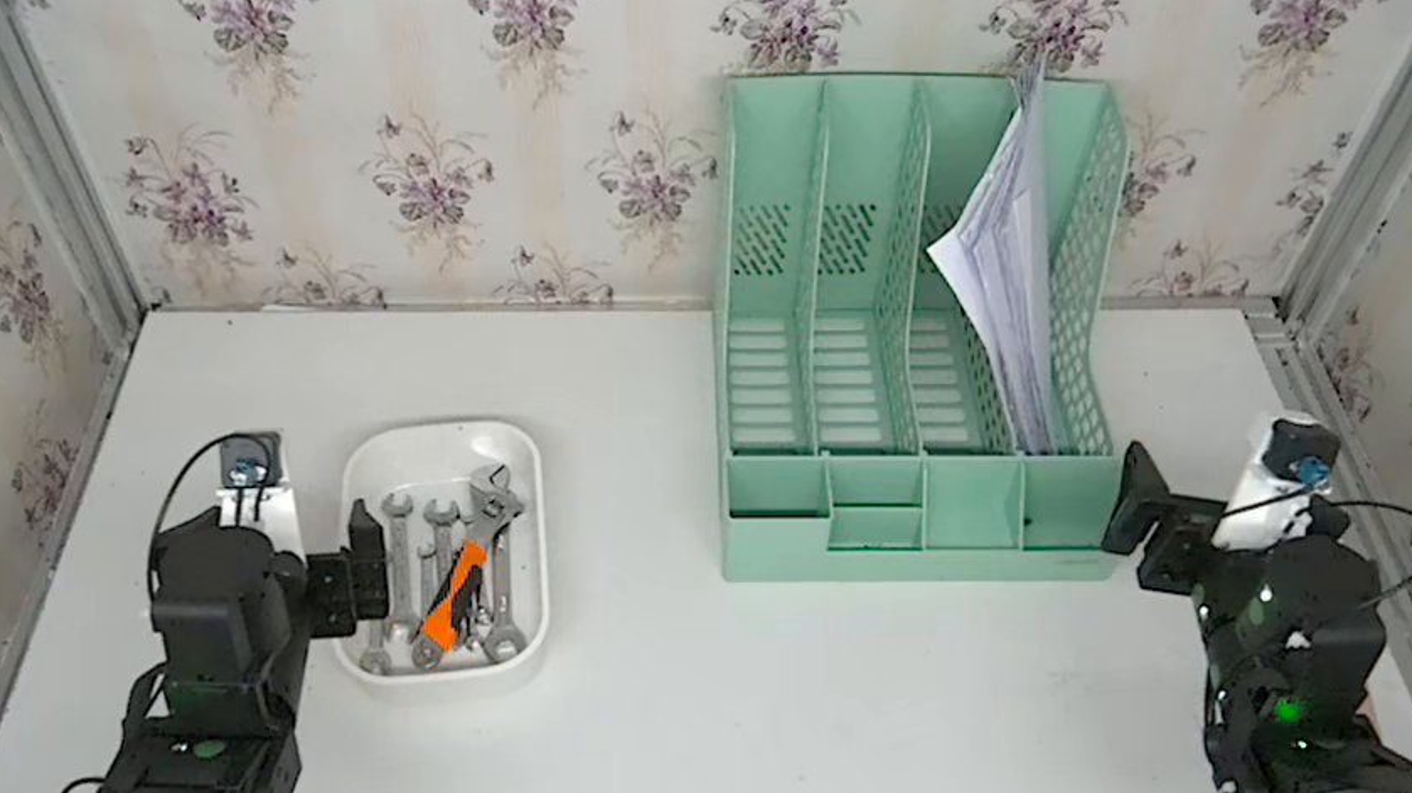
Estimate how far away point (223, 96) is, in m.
1.081
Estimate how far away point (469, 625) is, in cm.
100.1
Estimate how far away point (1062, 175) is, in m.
1.095
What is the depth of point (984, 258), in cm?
90.3
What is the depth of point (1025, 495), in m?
1.002
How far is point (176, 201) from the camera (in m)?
1.165
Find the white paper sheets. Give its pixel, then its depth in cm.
(993, 244), 90.9 cm
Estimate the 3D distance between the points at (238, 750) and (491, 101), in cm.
65.0
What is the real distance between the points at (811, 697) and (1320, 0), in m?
0.722
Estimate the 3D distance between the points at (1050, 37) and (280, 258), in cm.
75.2
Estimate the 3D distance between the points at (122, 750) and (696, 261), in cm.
73.7
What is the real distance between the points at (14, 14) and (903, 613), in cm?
88.0
